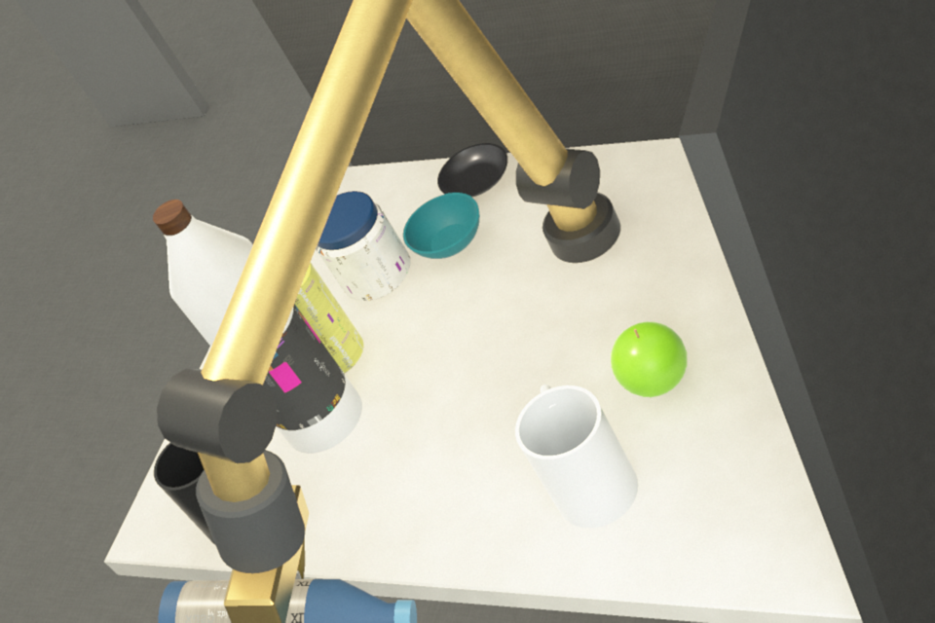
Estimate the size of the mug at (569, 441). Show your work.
Actual span: about 12.9 cm
Endpoints: (540, 393), (616, 519)
Span in pixels = sqrt((616 - 540)^2 + (519 - 393)^2) = 147 px
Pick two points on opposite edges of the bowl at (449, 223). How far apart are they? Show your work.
Actual span: about 8.8 cm
Endpoints: (406, 245), (478, 209)
Span in pixels = sqrt((478 - 406)^2 + (245 - 209)^2) = 80 px
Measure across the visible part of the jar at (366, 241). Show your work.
Actual span: about 8.0 cm
Endpoints: (328, 267), (391, 225)
Span in pixels = sqrt((391 - 328)^2 + (267 - 225)^2) = 76 px
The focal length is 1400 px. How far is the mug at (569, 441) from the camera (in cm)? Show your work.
Distance from the camera = focal length * actual span / span in pixels = 1400 * 12.9 / 147 = 122.9 cm
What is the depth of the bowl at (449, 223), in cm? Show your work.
Distance from the camera = focal length * actual span / span in pixels = 1400 * 8.8 / 80 = 154.0 cm
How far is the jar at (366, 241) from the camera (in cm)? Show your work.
Distance from the camera = focal length * actual span / span in pixels = 1400 * 8.0 / 76 = 147.4 cm
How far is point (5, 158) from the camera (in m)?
3.838
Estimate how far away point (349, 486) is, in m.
1.373
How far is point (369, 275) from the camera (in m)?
1.506
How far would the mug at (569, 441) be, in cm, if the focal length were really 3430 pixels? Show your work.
Distance from the camera = focal length * actual span / span in pixels = 3430 * 12.9 / 147 = 301.0 cm
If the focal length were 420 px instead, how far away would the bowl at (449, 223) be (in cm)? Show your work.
Distance from the camera = focal length * actual span / span in pixels = 420 * 8.8 / 80 = 46.2 cm
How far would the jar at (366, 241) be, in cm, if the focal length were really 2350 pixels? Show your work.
Distance from the camera = focal length * actual span / span in pixels = 2350 * 8.0 / 76 = 247.4 cm
